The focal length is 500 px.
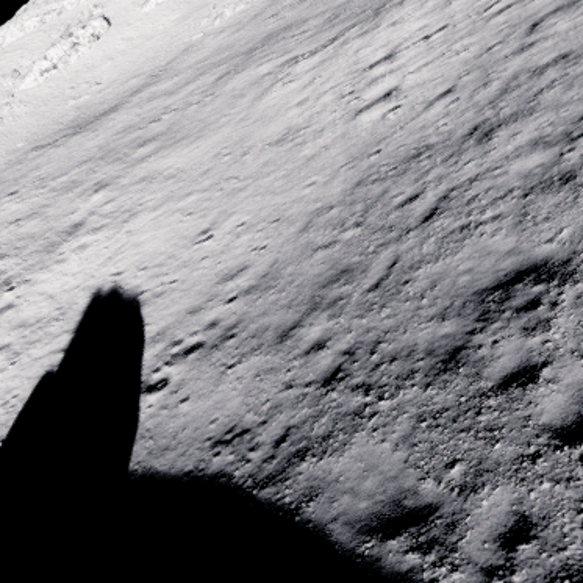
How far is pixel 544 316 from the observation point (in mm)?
7202

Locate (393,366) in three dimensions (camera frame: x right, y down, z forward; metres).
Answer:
(1.65, 1.21, 8.37)

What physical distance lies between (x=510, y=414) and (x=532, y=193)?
180 inches

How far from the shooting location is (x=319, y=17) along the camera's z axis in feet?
94.5

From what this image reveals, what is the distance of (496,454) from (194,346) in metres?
8.45

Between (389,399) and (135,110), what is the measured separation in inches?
1300

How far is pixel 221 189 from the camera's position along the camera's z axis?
19135 millimetres

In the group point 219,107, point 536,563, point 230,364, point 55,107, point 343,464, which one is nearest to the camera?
point 536,563

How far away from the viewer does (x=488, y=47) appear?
14281mm

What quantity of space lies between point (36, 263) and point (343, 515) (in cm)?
2058

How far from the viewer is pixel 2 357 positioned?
59.9 ft

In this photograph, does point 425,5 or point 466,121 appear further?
point 425,5

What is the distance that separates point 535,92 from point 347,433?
8.85 m

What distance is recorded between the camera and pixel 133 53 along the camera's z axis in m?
48.8

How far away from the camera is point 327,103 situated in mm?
18810

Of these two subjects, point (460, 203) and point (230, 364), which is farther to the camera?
point (230, 364)

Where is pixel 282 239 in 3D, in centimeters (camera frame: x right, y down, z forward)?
(-29, -150, 1426)

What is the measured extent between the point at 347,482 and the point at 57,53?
191ft

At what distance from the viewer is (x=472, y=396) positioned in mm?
7032

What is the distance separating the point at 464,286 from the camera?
8609 millimetres

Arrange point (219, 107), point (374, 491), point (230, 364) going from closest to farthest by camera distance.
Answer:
1. point (374, 491)
2. point (230, 364)
3. point (219, 107)

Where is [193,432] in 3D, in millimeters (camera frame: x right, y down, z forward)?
(-2058, 2893, 10525)

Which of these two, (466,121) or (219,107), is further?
(219,107)
